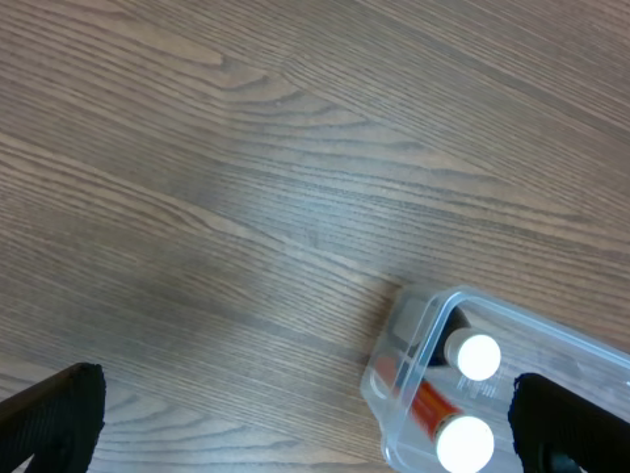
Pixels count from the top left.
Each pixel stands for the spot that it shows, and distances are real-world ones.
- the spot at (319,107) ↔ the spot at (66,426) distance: 12.6 inches
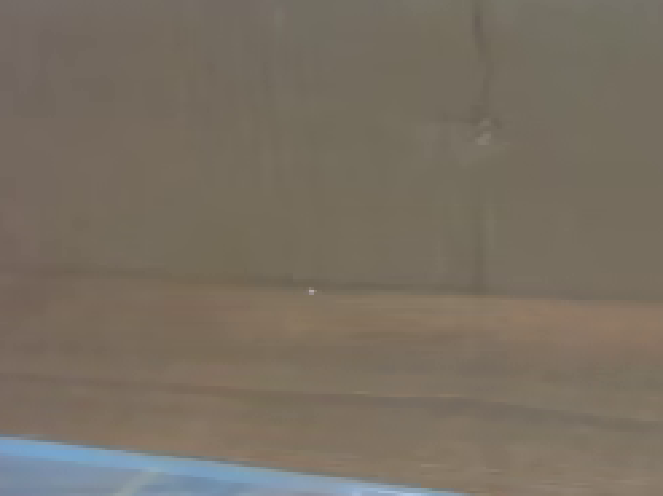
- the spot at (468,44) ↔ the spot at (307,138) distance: 5.3 inches
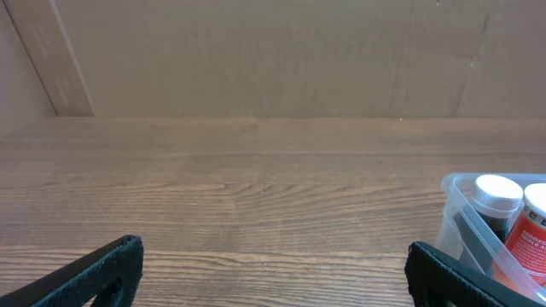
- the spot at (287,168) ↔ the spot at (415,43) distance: 14.2 inches
